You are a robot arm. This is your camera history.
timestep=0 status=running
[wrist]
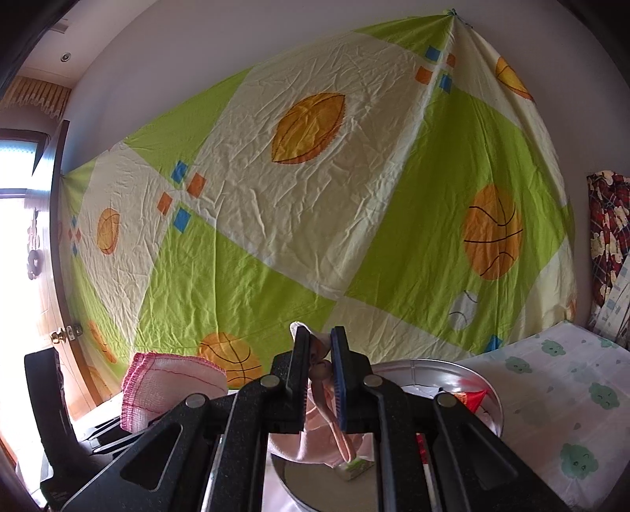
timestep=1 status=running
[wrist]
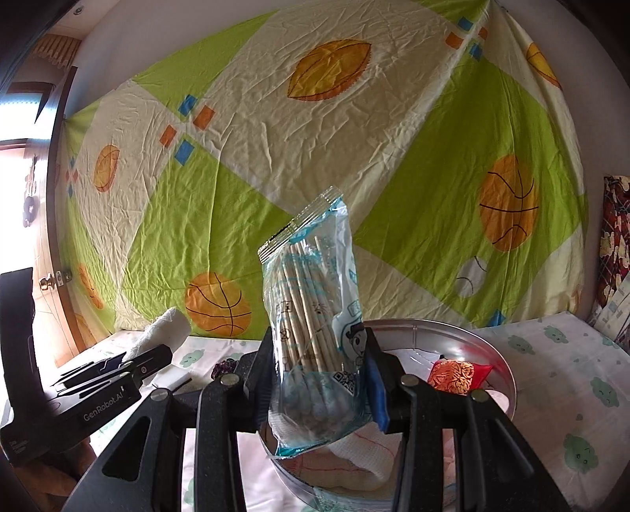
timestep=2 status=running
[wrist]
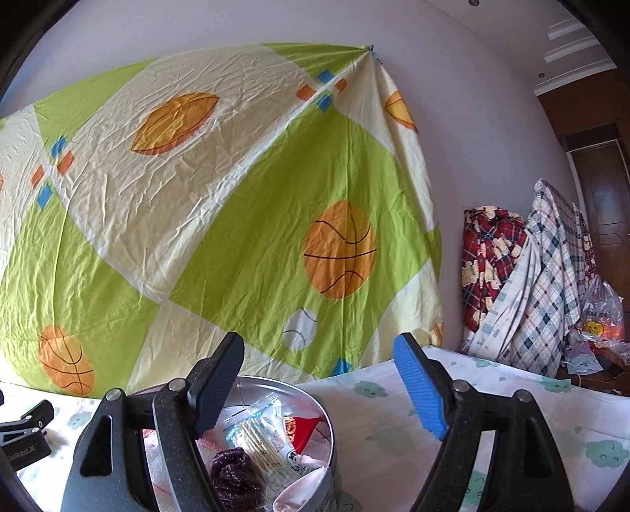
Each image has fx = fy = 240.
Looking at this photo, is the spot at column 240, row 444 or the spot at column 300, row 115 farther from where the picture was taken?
spot at column 300, row 115
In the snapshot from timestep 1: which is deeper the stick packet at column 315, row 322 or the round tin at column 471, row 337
round tin
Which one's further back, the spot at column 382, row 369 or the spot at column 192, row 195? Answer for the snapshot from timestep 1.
spot at column 192, row 195
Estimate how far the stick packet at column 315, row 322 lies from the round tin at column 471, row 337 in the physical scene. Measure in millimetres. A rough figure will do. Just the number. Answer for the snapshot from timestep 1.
255
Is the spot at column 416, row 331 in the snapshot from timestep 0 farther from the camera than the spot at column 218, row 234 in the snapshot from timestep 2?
Yes.
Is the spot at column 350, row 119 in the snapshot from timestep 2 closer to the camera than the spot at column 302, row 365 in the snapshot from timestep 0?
No.
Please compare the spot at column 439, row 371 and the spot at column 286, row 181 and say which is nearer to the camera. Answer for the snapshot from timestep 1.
spot at column 439, row 371
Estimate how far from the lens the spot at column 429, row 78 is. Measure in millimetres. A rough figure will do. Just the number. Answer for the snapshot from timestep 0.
309
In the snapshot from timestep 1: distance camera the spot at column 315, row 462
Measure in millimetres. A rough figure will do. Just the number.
160
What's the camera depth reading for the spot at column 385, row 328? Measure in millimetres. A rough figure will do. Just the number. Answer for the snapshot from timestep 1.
344
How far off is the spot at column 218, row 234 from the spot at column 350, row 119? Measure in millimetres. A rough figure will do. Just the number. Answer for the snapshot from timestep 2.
342
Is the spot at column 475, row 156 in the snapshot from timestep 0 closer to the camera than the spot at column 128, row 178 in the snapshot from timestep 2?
No.
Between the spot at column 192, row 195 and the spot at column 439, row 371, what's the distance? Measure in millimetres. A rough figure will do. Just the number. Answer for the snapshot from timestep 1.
457
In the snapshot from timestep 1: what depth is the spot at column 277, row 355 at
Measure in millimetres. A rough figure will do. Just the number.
96
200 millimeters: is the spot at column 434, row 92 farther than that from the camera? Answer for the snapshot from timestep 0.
Yes.
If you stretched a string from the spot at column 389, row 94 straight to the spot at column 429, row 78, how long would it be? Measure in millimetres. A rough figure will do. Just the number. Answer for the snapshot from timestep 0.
103
